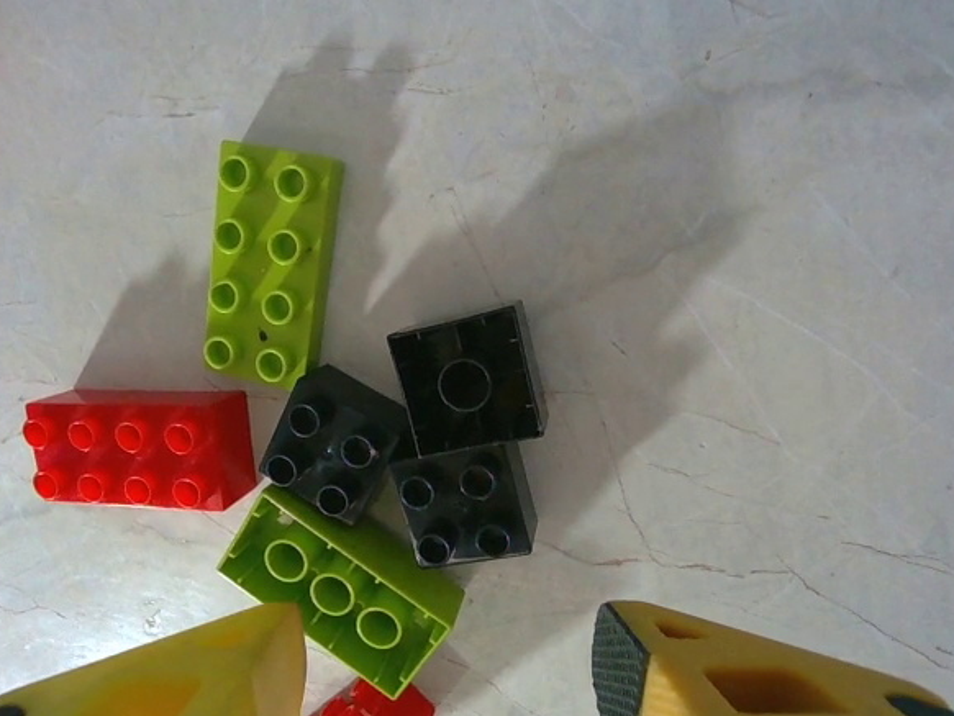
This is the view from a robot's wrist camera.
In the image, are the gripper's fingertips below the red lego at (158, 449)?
Yes.
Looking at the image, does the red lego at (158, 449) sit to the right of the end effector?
no
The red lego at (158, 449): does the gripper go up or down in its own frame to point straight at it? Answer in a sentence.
It's down.
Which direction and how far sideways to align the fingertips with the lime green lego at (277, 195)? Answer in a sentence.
It's 44 millimetres left.
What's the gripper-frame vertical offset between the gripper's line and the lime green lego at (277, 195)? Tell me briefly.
45 millimetres up.
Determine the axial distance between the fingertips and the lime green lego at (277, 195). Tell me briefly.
105 millimetres or so.
